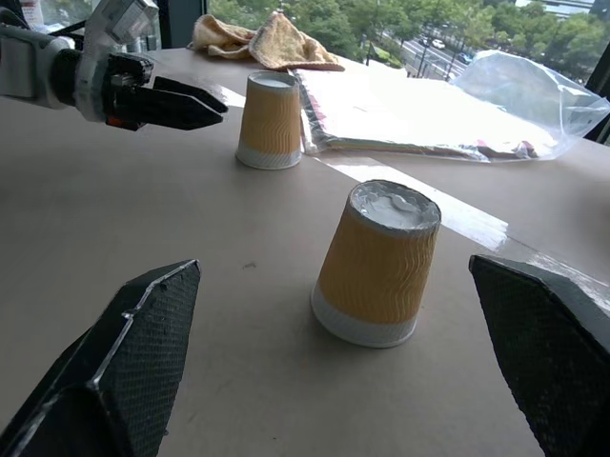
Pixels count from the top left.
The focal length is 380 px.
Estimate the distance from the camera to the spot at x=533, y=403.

About 7.4 cm from the camera.

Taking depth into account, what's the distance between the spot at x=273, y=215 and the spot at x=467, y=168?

roughly 28.0 cm

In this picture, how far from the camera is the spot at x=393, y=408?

Roughly 20.2 cm.

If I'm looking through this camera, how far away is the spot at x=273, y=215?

Maybe 33.4 cm.

